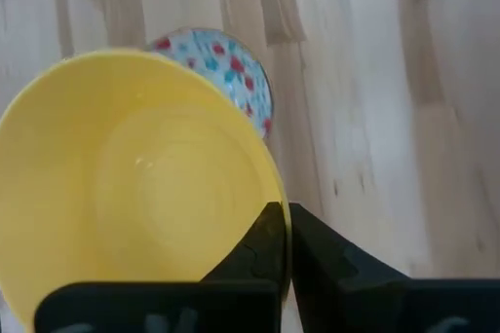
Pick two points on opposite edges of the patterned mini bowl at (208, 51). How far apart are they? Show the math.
True span ≈ 9.7 cm
Edges: (175, 31), (272, 105)
Span in the image = √((272 − 175)² + (105 − 31)²) = 122 px
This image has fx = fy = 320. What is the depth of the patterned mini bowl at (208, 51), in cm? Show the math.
Distance = focal length × true span / span in the image = 320 × 9.7 / 122 = 25.4 cm
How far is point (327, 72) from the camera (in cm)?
31.9
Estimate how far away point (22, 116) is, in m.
0.119
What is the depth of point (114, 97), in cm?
13.0
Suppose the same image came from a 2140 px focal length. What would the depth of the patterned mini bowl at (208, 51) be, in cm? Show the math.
Distance = focal length × true span / span in the image = 2140 × 9.7 / 122 = 170.1 cm
